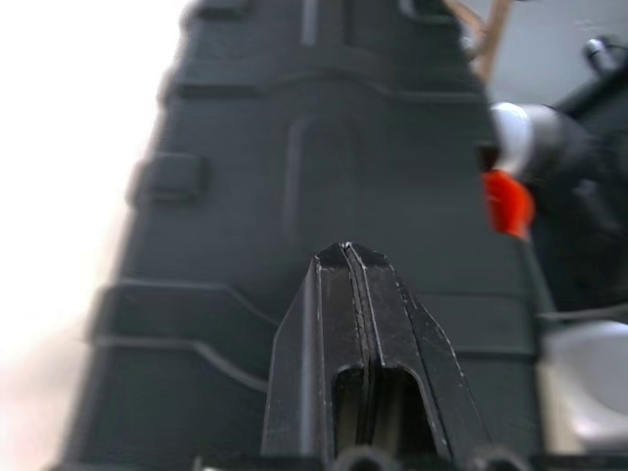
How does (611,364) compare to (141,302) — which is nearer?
(141,302)

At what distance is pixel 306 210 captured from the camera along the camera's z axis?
0.354 ft

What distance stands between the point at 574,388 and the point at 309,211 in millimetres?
293

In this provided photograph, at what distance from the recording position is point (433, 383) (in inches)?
2.23

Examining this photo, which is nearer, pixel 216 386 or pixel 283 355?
pixel 283 355

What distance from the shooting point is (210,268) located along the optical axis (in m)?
0.098

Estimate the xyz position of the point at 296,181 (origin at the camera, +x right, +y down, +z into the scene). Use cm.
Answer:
(-0.5, -1.6, 11.3)

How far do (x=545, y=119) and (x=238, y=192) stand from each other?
1.187 feet

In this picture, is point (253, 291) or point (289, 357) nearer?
point (289, 357)

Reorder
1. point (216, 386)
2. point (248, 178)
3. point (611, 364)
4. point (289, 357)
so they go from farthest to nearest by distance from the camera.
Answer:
point (611, 364), point (248, 178), point (216, 386), point (289, 357)

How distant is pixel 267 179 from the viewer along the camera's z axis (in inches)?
4.44

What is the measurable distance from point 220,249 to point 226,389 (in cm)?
3.5

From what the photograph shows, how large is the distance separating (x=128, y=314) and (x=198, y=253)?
2.2 centimetres

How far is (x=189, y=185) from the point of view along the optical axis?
112mm

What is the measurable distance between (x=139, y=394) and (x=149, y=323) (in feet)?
0.052

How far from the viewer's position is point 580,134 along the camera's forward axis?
1.181ft

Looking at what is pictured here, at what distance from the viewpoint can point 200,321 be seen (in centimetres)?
9.0

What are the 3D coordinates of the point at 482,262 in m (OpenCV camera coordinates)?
(0.044, 0.007, 0.101)

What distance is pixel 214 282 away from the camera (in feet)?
0.314

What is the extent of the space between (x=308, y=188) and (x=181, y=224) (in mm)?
37

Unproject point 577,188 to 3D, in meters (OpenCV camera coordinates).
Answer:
(0.224, -0.041, 0.329)

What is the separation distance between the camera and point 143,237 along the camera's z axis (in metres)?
0.103

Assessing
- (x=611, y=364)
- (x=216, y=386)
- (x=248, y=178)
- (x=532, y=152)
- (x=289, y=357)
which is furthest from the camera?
(x=532, y=152)
